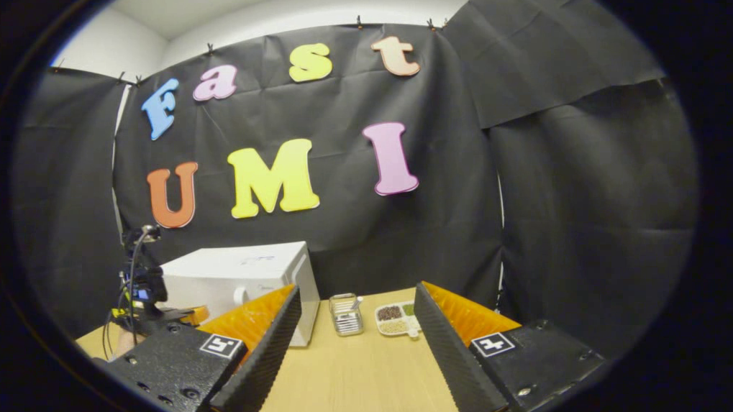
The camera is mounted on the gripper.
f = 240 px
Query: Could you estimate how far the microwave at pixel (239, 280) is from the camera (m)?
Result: Around 0.424 m.
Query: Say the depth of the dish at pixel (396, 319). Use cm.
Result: It's about 55.1 cm away.
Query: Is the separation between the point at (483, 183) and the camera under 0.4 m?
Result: No
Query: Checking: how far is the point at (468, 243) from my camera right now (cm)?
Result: Its depth is about 90.4 cm.
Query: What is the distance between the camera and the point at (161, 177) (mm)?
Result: The point at (161, 177) sits about 723 mm away.
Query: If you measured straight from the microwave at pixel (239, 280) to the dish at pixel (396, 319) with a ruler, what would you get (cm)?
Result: Estimated: 41.3 cm.
